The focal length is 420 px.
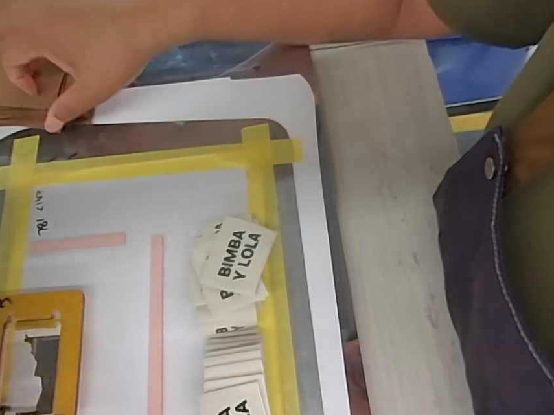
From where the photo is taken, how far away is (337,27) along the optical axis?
0.381 metres

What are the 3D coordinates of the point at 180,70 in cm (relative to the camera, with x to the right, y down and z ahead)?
(-9.4, -12.9, 41.1)

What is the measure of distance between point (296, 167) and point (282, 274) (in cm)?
9.5

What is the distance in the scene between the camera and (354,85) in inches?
16.37

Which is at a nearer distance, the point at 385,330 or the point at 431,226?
the point at 385,330

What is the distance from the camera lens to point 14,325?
11.02 inches

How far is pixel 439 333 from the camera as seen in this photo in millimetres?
314

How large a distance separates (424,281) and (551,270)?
0.126m

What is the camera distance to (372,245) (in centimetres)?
34.6

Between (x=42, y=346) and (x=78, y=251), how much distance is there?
0.079 m

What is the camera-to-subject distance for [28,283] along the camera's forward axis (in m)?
0.314

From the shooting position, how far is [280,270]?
1.039 feet

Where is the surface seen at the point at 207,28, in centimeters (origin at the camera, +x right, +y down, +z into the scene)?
(-5.6, -13.8, 34.1)

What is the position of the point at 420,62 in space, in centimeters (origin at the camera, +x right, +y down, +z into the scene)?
(13.5, -13.6, 43.5)

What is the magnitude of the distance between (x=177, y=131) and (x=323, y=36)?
5.96 inches

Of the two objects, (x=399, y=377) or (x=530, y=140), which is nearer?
(x=530, y=140)

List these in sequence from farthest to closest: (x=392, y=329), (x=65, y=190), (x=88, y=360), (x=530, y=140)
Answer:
(x=65, y=190) > (x=392, y=329) > (x=88, y=360) > (x=530, y=140)

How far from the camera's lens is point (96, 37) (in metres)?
0.323

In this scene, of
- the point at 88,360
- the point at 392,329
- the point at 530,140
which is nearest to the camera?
the point at 530,140

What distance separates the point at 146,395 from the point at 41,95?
27.7cm

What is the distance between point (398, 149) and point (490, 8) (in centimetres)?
11.4

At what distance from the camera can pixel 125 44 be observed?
32.5 cm

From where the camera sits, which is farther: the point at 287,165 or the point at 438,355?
the point at 287,165
